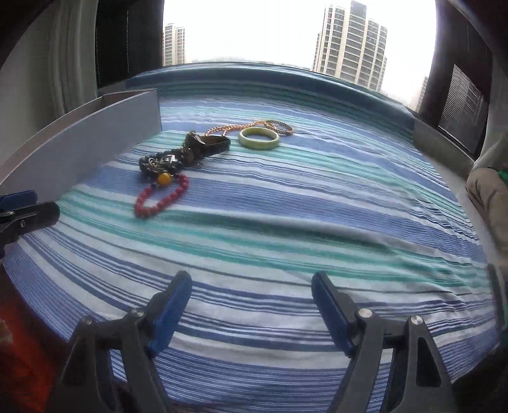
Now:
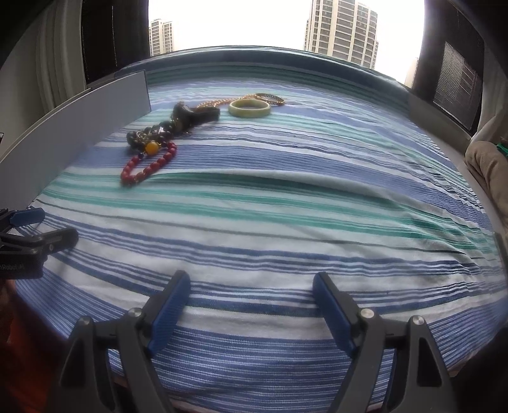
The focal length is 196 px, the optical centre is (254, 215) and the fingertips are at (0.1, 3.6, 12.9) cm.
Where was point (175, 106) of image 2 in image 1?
[187, 135]
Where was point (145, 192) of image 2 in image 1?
[160, 228]
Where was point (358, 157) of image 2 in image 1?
[360, 198]
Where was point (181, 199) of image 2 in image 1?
[194, 239]
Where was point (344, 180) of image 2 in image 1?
[344, 228]
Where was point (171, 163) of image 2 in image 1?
[184, 198]
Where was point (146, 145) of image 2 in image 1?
[158, 175]
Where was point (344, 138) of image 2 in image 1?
[348, 176]
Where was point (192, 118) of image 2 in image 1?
[204, 149]
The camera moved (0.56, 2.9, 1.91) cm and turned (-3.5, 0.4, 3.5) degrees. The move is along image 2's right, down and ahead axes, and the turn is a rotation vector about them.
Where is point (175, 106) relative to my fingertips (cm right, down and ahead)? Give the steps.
Same point in image 1: (187, 135)
Lens distortion: too large to triangulate
Depth ≈ 23.9 cm
Right of the camera ≈ -11.5 cm
Down from the camera ≈ -16.1 cm
From the fingertips = (right, down, depth) − fingertips = (-11.5, -16.1, 23.9) − (0.1, 3.6, 12.9) = (-11.6, -19.7, 11.0) cm
Would the fingertips close on that exact spot? no
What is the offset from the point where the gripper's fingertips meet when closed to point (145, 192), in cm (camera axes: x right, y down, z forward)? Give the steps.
Same point in image 1: (160, 228)
Lens distortion: too large to triangulate
Depth ≈ 16.2 cm
Right of the camera ≈ -10.1 cm
Down from the camera ≈ -2.1 cm
From the fingertips = (right, down, depth) − fingertips = (-10.1, -2.1, 16.2) − (0.1, 3.6, 12.9) = (-10.2, -5.7, 3.3) cm
Would the fingertips close on that exact spot? no
